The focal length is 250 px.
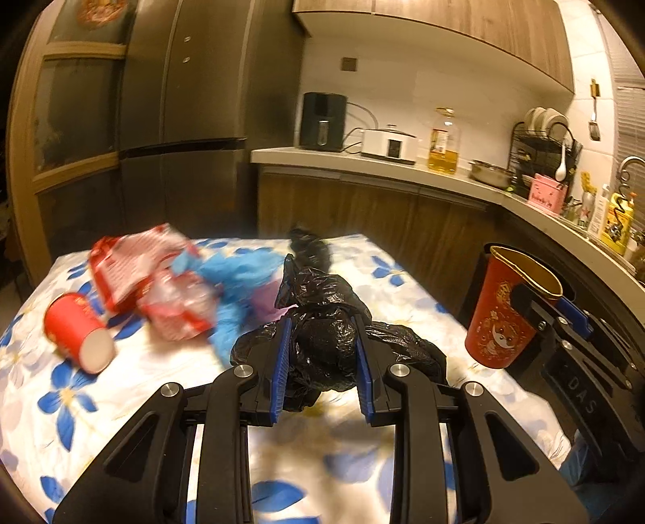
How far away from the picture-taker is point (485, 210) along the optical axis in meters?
0.796

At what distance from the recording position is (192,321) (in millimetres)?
217

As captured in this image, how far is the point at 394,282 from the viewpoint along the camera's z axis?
420 mm

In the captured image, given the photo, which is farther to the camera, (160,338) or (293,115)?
(293,115)

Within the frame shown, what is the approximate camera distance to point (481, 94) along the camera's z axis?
96.8 cm

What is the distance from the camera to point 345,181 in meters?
0.861

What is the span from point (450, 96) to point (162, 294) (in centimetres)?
155.4

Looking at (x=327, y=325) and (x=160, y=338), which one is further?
(x=160, y=338)

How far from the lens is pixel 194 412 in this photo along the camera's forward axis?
0.062 metres

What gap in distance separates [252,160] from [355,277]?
2.238 ft

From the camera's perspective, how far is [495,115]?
1.002 meters

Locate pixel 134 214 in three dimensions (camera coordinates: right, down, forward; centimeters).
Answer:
(-89.4, -23.6, 93.6)

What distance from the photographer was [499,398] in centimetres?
19.9

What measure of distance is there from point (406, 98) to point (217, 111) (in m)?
1.008

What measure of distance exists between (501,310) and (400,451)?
14.2 centimetres

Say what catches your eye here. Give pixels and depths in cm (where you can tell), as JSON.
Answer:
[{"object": "floral tabletop", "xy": [81, 403]}, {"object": "bunched trash bag", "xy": [327, 347], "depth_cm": 10.1}]

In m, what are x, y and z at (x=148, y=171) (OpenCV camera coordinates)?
(-0.736, -0.395, 0.821)
